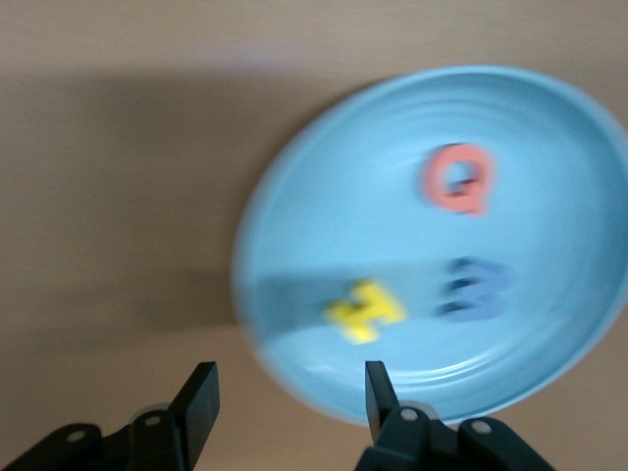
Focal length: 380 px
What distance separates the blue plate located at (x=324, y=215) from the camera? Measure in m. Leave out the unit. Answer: 0.19
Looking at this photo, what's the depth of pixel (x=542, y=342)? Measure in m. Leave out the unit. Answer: 0.22
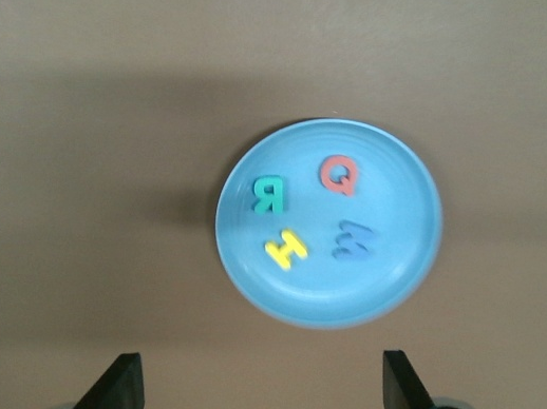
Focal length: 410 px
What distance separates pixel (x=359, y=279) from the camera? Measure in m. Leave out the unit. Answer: 0.40
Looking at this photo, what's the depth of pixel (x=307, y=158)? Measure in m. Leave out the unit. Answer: 0.36
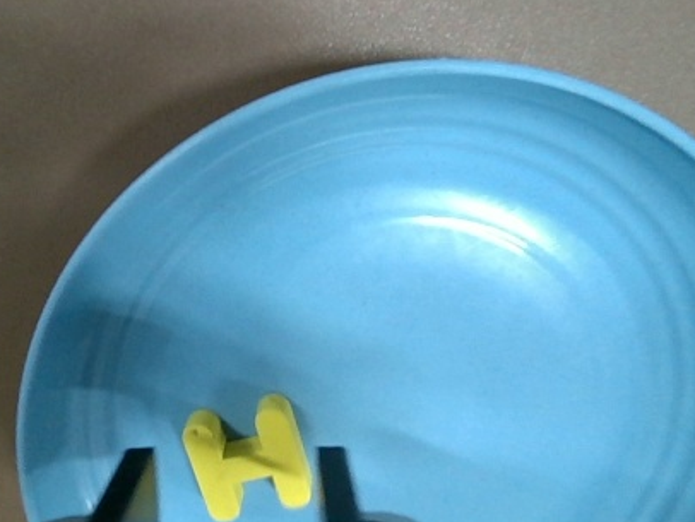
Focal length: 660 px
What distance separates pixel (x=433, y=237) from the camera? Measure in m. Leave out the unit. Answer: 0.17
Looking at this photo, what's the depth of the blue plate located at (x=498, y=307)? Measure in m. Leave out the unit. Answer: 0.18
